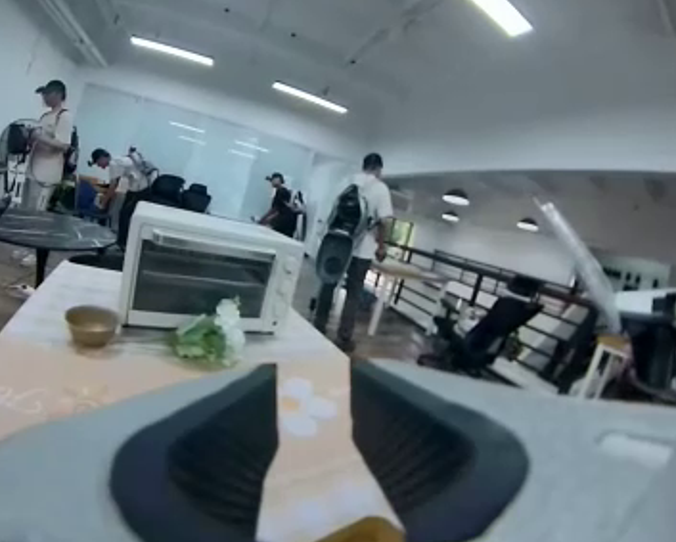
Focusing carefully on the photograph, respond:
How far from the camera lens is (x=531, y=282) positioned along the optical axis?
212.6 centimetres

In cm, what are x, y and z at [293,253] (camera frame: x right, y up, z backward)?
(-11.4, 4.4, -74.8)

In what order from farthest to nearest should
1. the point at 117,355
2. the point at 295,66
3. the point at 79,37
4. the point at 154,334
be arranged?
1. the point at 295,66
2. the point at 79,37
3. the point at 154,334
4. the point at 117,355

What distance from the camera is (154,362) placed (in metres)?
0.507

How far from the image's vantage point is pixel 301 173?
17.191ft

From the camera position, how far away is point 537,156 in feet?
8.809

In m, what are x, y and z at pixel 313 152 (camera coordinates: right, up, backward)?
(-0.456, 2.290, -5.233)

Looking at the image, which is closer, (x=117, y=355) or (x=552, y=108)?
(x=117, y=355)

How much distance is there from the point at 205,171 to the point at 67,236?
3.867 m

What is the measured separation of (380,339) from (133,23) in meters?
6.065

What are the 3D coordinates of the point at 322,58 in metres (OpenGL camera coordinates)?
(-0.185, 3.434, -3.899)

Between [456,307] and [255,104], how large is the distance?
4611 millimetres

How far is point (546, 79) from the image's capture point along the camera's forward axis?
248.1 cm

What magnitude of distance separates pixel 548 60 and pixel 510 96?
64.7 cm

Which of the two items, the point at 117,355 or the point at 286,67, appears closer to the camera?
the point at 117,355

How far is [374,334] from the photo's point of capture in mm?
3326

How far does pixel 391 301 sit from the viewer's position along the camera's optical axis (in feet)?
14.863

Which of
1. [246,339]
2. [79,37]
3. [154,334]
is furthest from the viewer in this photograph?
[79,37]

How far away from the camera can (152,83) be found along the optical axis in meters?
3.638

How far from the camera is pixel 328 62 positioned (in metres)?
3.941

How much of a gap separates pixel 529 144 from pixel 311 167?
12.398 ft

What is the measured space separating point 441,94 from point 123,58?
5.459m

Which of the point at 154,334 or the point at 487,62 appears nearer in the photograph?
the point at 154,334
